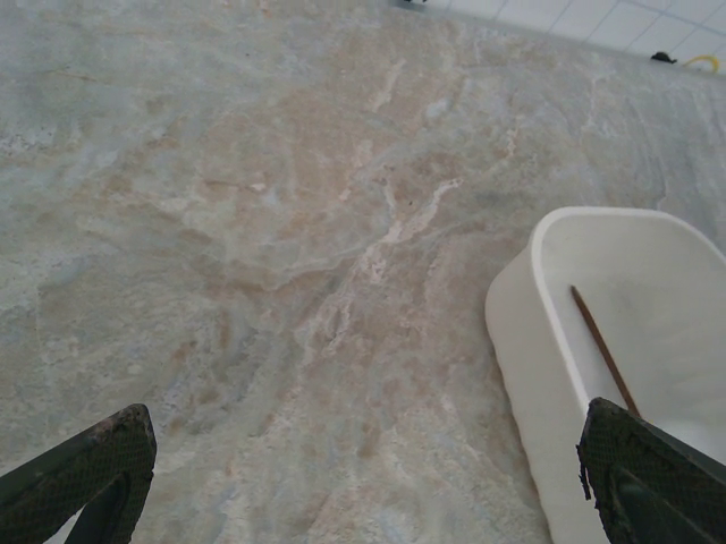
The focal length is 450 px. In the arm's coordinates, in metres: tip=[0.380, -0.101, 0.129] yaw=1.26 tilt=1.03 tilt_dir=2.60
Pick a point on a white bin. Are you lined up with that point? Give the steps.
White bin: pixel (651, 272)
Spot straight below the gripper: (268, 476)
Error right in the picture ≈ 0.247 m
Error up in the picture ≈ 0.132 m
Picture right, in the arm's axes = (cos(yaw), sin(yaw)) = (cos(1.26), sin(1.26)) = (0.306, 0.952)
Picture up, in the arm's axes = (-sin(yaw), cos(yaw)) = (-0.952, 0.306)
Move = error right × picture right + error up × picture up = 0.247 × (0.306, 0.952) + 0.132 × (-0.952, 0.306) = (-0.050, 0.276) m
Goal = tip + move = (0.380, -0.101) + (-0.050, 0.276) = (0.330, 0.175) m
Length of the move = √((-0.050)² + 0.276²) = 0.280 m
Lined up (within 0.02 m)? 0.280 ≥ 0.02, so no
